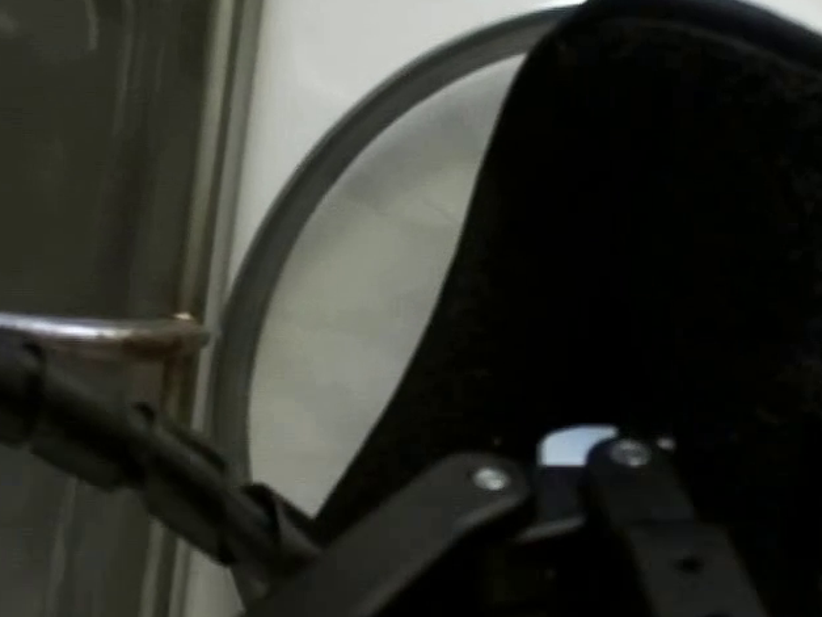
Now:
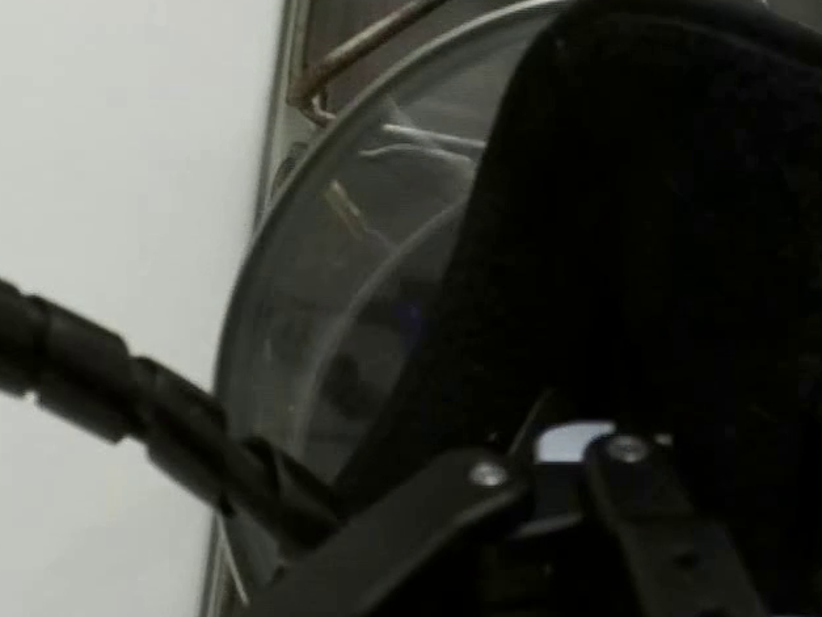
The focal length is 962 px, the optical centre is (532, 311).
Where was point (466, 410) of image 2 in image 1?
moved
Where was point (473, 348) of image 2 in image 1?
moved
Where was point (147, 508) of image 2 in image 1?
out of view
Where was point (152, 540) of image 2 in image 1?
out of view
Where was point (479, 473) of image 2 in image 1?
on the gripper
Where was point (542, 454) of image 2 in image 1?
moved
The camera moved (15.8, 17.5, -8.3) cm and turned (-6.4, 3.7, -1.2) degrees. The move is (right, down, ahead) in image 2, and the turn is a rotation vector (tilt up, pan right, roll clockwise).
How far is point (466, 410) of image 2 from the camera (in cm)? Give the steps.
In image 1: it moved, so can't triangulate
Estimated depth ≈ 14.6 cm
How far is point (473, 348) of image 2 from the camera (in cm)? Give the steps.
In image 1: it moved, so can't triangulate
Estimated depth ≈ 14.5 cm
